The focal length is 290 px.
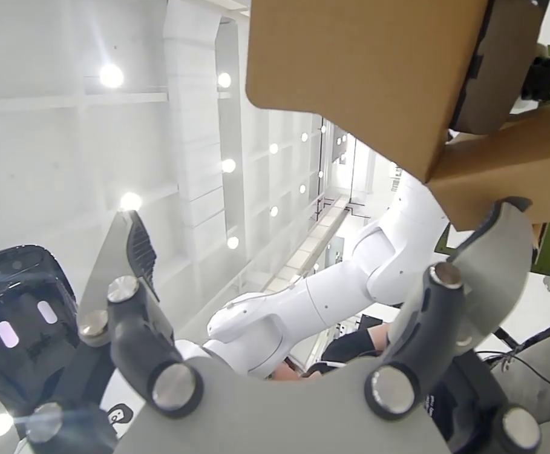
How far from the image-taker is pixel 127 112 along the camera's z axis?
11.125 feet

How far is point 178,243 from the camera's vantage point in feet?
14.566

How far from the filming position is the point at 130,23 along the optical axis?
123.91 inches

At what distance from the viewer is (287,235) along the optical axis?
626.2 cm

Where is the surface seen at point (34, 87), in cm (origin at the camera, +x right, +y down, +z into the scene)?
(-234.0, -133.1, 266.4)

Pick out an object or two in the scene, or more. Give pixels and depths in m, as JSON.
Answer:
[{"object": "carton", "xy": [367, 32], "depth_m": 0.058}]

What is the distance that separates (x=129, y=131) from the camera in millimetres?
3468

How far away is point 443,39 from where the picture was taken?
0.060 metres

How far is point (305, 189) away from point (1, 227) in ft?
16.289

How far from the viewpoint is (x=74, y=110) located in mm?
2975

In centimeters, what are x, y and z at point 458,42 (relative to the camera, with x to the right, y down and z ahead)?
(4.5, -4.6, 6.1)

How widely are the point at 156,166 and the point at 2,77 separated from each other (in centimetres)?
174.0

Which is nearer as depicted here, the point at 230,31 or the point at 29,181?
the point at 29,181

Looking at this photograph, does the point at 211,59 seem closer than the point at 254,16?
No

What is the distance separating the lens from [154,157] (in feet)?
12.441

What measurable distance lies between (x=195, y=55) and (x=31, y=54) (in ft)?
6.108

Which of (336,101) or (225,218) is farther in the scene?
(225,218)

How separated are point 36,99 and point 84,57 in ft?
2.221
